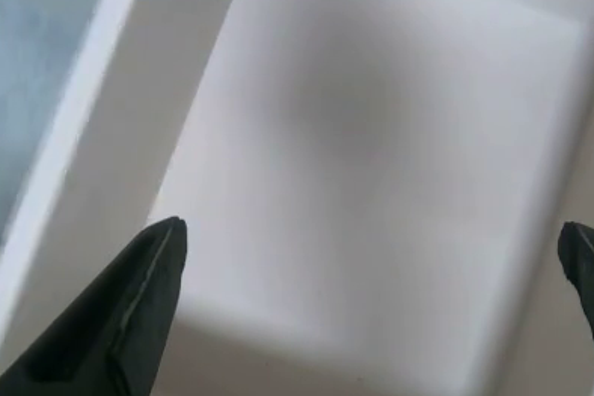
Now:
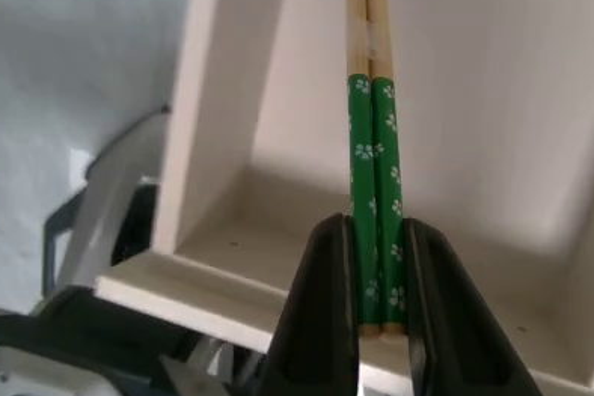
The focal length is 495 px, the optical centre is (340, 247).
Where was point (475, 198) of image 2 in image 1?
[380, 351]
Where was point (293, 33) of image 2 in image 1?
[190, 164]
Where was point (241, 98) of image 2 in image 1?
[119, 220]
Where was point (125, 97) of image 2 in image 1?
out of view
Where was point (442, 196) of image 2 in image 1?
[344, 348]
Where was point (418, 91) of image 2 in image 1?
[320, 232]
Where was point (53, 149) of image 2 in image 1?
out of view
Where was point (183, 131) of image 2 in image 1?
[29, 239]
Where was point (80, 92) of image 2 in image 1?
out of view
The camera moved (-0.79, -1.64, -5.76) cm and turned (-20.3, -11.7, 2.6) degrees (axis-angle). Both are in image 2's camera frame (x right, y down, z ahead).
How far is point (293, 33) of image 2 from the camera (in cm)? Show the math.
Same point in image 1: (190, 164)
Lens distortion: small
Without the rotation = (190, 164) rotated by (20.3, 11.7, -2.6) degrees = (276, -23)
Shift in y = -23 - 33 = -56 px
Pixels from centre = -23 - 247 = -270 px
Depth = (focal length · move down - pixels from centre · move ahead) / shift = (495 · (-1.64) - (-270) · (-5.76)) / (-56) = (-811.8 - 1555.2) / (-56) = -2367 / (-56) = 42.3 cm
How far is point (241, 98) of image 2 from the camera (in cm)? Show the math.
Same point in image 1: (119, 220)
Lens distortion: small
Without the rotation = (119, 220) rotated by (20.3, 11.7, -2.6) degrees = (215, 49)
Shift in y = 49 - 98 = -49 px
Pixels from centre = 49 - 247 = -198 px
Depth = (focal length · move down - pixels from centre · move ahead) / shift = (495 · (-1.64) - (-198) · (-5.76)) / (-49) = (-811.8 - 1140.48) / (-49) = -1952.28 / (-49) = 39.8 cm
